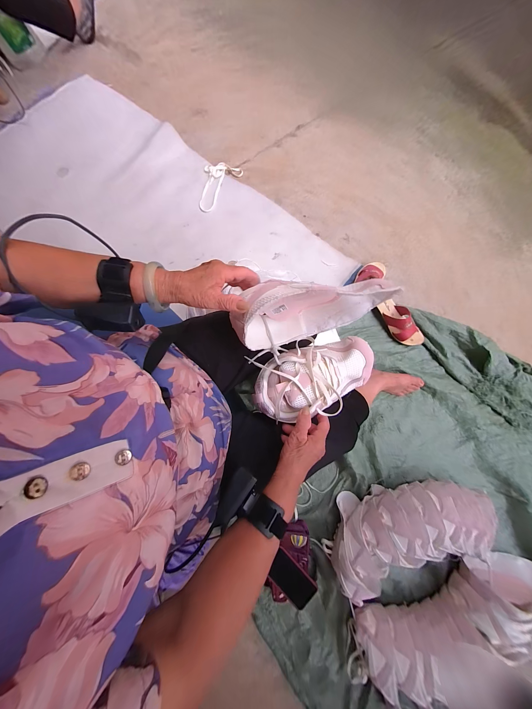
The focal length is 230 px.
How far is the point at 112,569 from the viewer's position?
166mm

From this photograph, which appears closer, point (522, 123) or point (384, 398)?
point (384, 398)

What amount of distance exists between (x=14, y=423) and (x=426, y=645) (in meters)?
0.947

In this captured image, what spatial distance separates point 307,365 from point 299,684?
0.949 metres

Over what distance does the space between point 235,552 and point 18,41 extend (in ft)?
6.515

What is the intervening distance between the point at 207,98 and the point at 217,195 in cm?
49.7

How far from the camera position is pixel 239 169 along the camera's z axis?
942 millimetres

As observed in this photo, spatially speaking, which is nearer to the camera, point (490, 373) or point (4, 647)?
point (4, 647)

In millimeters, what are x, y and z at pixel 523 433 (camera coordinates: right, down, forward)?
(843, 259, 739)

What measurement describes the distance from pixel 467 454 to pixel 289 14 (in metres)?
2.120

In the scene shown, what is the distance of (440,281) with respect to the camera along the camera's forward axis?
848 millimetres

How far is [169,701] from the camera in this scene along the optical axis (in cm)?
18.8

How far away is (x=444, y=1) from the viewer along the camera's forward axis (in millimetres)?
1170

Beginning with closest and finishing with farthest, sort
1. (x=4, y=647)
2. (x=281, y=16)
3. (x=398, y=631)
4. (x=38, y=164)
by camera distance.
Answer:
(x=4, y=647) → (x=398, y=631) → (x=38, y=164) → (x=281, y=16)

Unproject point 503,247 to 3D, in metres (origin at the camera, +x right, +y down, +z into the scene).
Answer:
(0.937, -0.421, 0.890)

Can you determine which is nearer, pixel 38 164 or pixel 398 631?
pixel 398 631

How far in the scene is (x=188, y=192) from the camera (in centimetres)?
92.7

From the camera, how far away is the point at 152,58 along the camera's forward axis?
41.99 inches

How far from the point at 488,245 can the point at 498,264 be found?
8.7cm

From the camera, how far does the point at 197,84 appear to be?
1.026 metres

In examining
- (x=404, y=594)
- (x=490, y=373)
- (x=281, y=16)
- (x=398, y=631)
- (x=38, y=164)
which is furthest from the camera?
(x=281, y=16)

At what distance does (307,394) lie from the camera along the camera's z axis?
0.386 meters

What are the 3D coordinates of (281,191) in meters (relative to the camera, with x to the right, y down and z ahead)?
(0.063, -0.674, 0.934)
